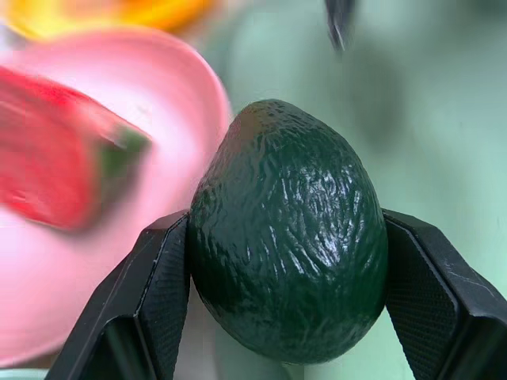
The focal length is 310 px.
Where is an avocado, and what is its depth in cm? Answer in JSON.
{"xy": [287, 237], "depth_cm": 7.0}
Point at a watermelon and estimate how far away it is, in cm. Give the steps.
Location: (67, 150)
Opposite edges: (21, 214), (81, 93)
Apparent size = sqrt((81 - 21)^2 + (214 - 93)^2) = 135 px
Real size: about 6.7 cm
Distance from the camera = focal length * real size / apparent size = 310 * 6.7 / 135 = 15.4 cm
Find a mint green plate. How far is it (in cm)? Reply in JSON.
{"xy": [414, 95], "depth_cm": 16.8}
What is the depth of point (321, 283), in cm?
6.8
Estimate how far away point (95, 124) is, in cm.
15.2
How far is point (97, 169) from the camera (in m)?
0.150
